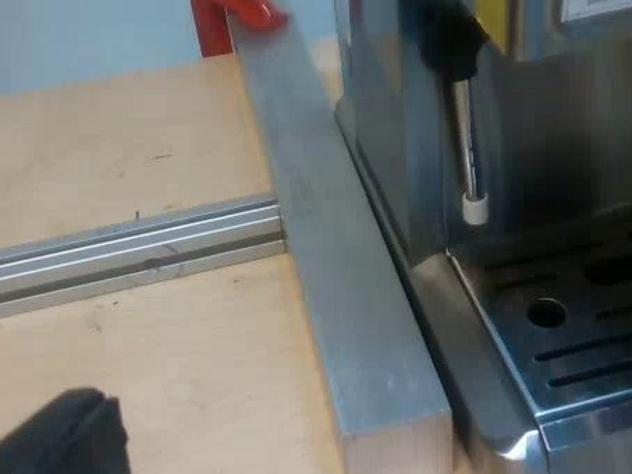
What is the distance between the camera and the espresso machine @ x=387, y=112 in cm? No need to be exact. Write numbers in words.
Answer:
Forty-two centimetres
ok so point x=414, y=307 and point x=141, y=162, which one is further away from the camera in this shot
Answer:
Point x=141, y=162
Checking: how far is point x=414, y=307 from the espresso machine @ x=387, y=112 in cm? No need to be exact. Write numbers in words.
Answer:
Ten centimetres
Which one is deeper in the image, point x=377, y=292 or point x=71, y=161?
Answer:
Point x=71, y=161
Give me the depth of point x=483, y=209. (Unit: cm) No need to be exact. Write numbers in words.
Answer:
Forty-two centimetres
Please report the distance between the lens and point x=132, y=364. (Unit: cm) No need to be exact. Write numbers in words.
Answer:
Forty-eight centimetres
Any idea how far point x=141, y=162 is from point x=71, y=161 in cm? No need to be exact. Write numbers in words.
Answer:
Six centimetres
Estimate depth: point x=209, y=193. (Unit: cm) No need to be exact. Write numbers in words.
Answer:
Sixty centimetres
